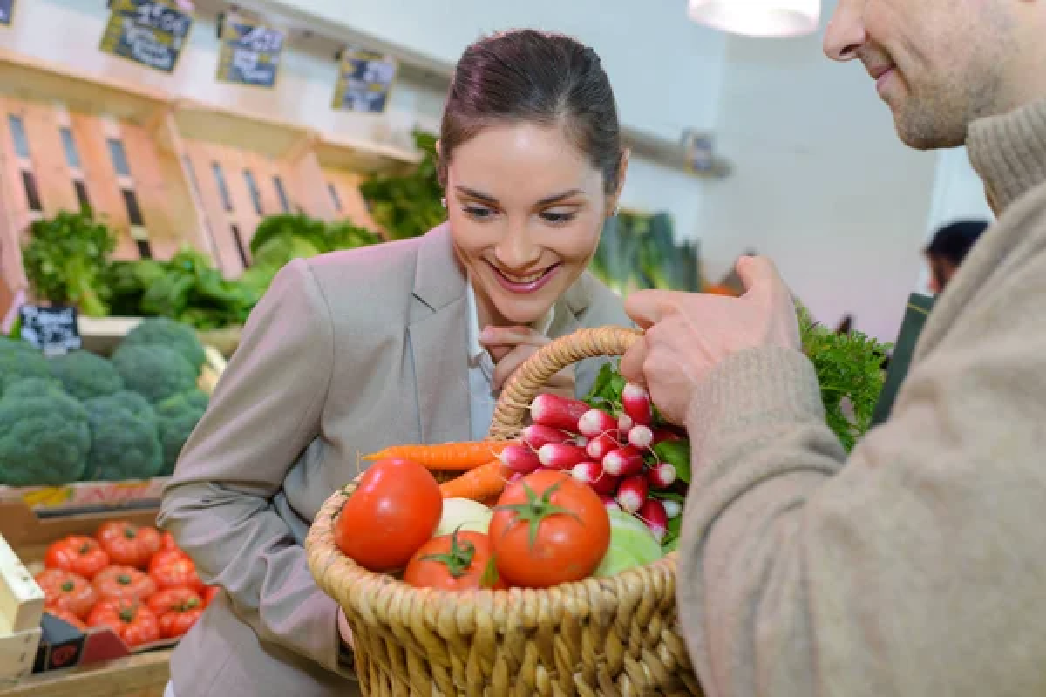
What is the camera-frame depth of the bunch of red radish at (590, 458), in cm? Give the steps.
Opposite edges: (508, 446), (677, 517)
Real size across the line of sight: about 25.0 cm
Apparent size = sqrt((677 - 508)^2 + (517 - 446)^2) = 183 px
Focal length: about 950 px
Depth = focal length * real size / apparent size = 950 * 25.0 / 183 = 129.8 cm
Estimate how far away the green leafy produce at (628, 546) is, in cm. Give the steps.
Opposite edges: (594, 575), (658, 540)
Real size across the line of sight: about 8.8 cm
Apparent size = sqrt((658 - 594)^2 + (575 - 540)^2) = 73 px
Depth = focal length * real size / apparent size = 950 * 8.8 / 73 = 114.5 cm
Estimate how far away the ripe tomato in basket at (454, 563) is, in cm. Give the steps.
Opposite edges: (403, 578), (498, 574)
Real size across the line of sight: about 10.4 cm
Apparent size = sqrt((498 - 403)^2 + (578 - 574)^2) = 95 px
Depth = focal length * real size / apparent size = 950 * 10.4 / 95 = 104.0 cm
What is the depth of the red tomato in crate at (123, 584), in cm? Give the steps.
Opposite edges: (91, 581), (154, 583)
Real size across the line of sight: about 17.7 cm
Apparent size = sqrt((154 - 91)^2 + (583 - 581)^2) = 63 px
Depth = focal length * real size / apparent size = 950 * 17.7 / 63 = 266.9 cm
